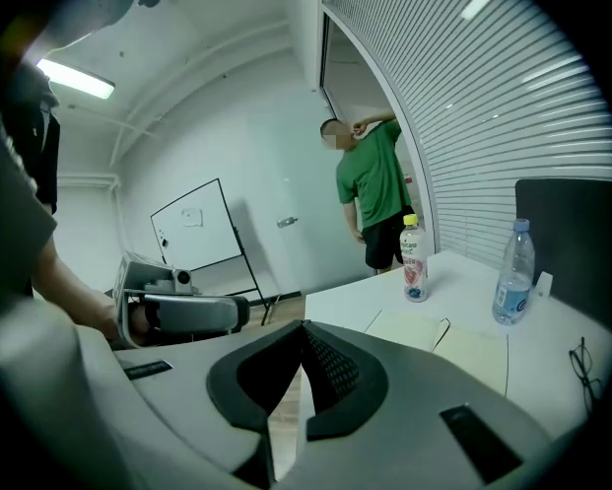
quick q: the point at (x=301, y=326) farther from cam than the green shirt at (x=377, y=180)? Format: JSON Answer: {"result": false}
From the camera, how far is the point at (x=264, y=314), in centimeters? Format: JSON Answer: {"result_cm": 165}
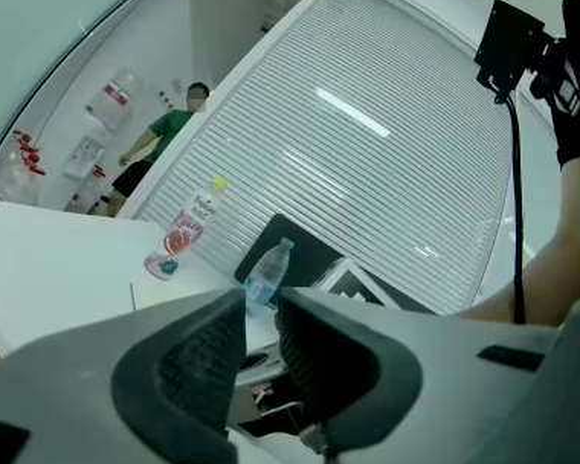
quick q: the point at (x=232, y=162) farther from cam than the point at (x=214, y=55)? Format: JSON Answer: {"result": false}
From the camera, how far is the point at (x=367, y=113), in centimeters? Format: JSON Answer: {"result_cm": 79}
